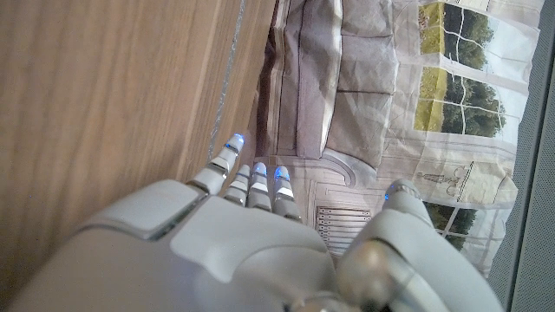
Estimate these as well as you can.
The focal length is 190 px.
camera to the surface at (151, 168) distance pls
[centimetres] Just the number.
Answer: 15.9
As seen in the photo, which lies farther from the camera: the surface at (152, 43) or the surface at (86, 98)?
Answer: surface at (152, 43)
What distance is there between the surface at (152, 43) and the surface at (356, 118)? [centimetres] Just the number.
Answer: 50.5
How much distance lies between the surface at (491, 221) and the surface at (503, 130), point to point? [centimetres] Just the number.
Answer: 23.7
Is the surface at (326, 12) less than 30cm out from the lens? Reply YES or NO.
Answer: NO.
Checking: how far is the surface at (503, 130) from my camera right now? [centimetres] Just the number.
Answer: 52.5
